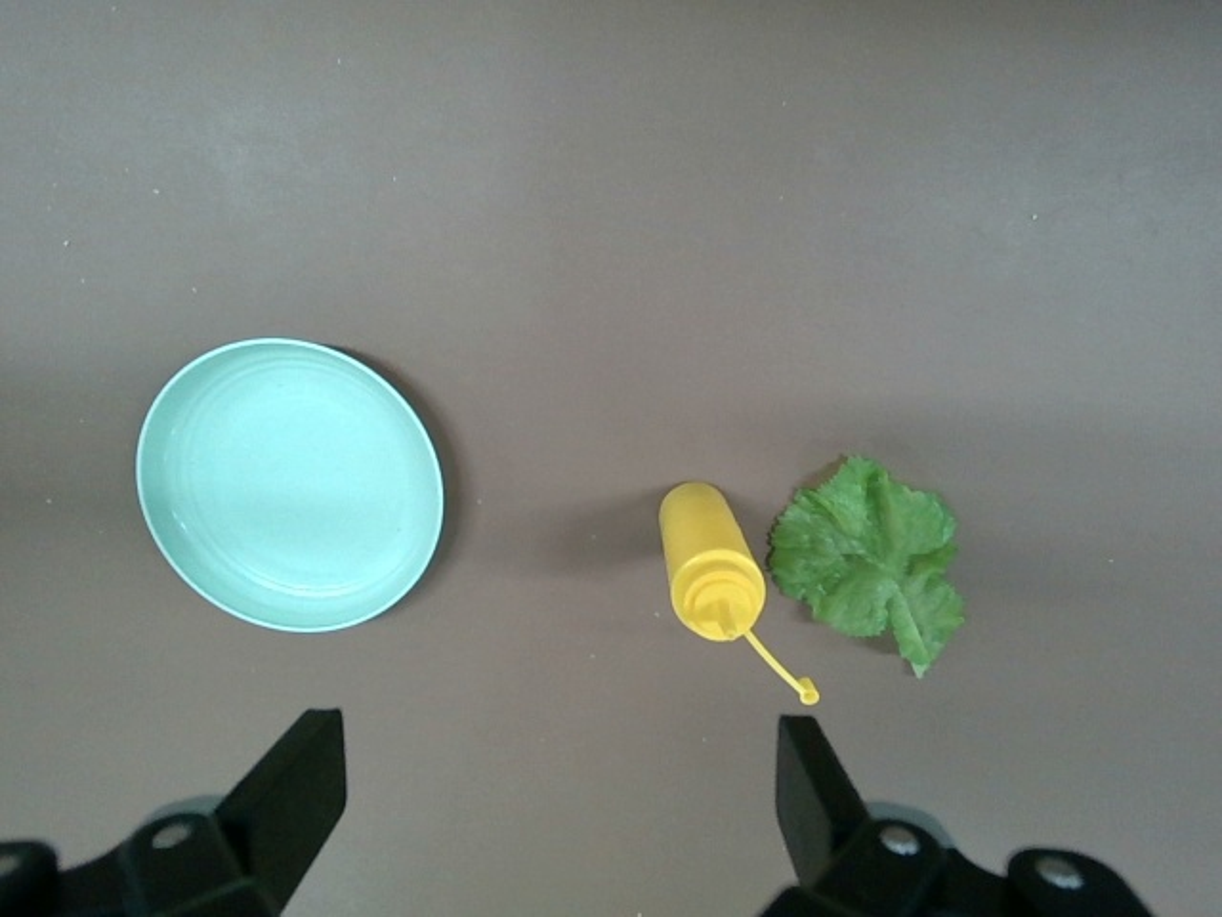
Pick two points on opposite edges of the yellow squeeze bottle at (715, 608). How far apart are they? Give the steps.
True size ≈ 4.7 cm
Edge pixels: (682, 624), (767, 585)
Size in pixels = sqrt((767 - 682)^2 + (624 - 585)^2) = 94 px
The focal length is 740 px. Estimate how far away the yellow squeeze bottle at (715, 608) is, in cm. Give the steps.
Distance from the camera = focal length * true size / size in pixels = 740 * 4.7 / 94 = 37.0 cm
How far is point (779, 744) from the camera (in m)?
0.146
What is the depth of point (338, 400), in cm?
47.7
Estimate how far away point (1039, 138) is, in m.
0.442
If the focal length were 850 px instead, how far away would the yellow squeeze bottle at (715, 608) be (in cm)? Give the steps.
Distance from the camera = focal length * true size / size in pixels = 850 * 4.7 / 94 = 42.5 cm
